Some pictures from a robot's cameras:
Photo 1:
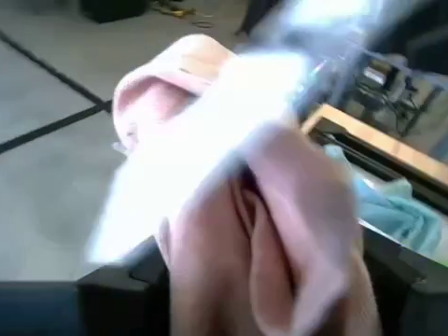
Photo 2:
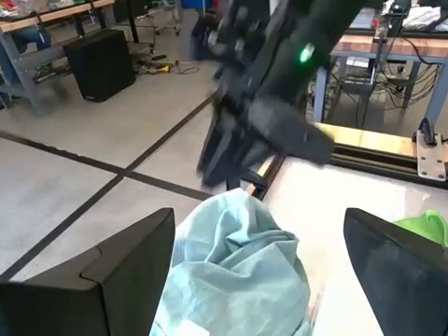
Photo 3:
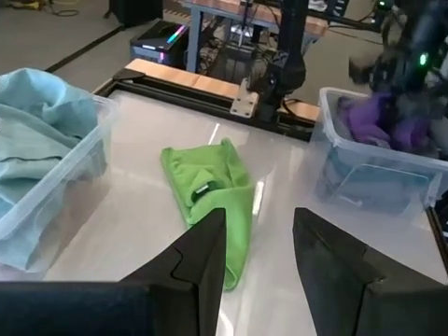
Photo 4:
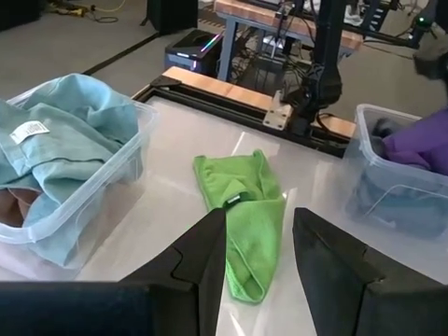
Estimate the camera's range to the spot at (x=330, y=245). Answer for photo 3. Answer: 0.07 m
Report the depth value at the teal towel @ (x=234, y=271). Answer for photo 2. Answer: 0.32 m
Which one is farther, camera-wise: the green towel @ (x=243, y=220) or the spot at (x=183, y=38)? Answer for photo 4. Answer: the spot at (x=183, y=38)
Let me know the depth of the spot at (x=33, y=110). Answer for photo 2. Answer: 3.19 m
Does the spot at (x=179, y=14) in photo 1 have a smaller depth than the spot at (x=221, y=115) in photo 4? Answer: no
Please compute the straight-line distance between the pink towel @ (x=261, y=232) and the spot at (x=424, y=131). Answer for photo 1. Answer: 2.97 m
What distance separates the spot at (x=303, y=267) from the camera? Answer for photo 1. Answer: 0.07 m
